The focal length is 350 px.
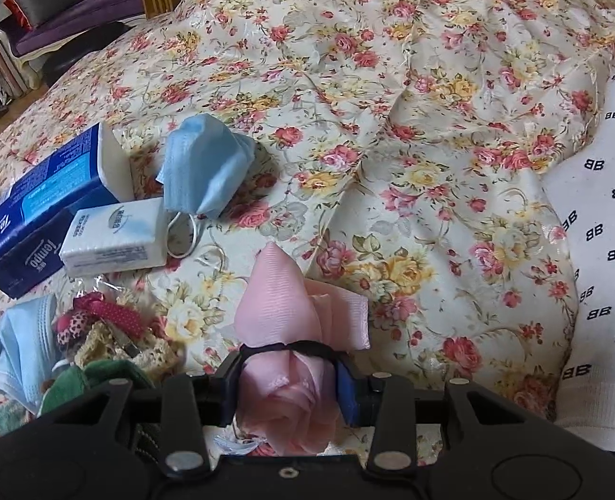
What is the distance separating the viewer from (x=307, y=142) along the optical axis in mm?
276

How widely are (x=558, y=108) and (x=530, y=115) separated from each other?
0.032 metres

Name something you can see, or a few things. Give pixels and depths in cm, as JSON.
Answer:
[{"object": "folded blue cloth", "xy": [23, 344], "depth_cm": 16.8}, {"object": "floral tablecloth", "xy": [424, 116], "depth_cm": 29.5}]

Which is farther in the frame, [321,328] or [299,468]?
[321,328]

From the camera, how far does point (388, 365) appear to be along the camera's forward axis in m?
0.175

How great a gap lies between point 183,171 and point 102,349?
116 millimetres

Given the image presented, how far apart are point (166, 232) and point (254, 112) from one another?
0.153 meters

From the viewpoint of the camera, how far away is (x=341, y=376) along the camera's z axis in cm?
11.1

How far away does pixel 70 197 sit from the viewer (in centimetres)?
21.5

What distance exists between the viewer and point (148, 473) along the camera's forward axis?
0.048m

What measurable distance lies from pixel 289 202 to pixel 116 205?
12.3 cm

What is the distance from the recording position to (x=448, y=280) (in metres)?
0.198

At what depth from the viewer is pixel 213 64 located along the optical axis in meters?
0.391

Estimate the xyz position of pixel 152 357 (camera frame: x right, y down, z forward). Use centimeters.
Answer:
(-8.6, 5.9, 17.8)

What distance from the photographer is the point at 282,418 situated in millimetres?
107

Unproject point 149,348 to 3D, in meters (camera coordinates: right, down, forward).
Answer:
(-0.092, 0.056, 0.188)

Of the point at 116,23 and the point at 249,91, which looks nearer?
the point at 249,91

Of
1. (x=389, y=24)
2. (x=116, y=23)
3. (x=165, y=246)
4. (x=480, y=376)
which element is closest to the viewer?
(x=480, y=376)
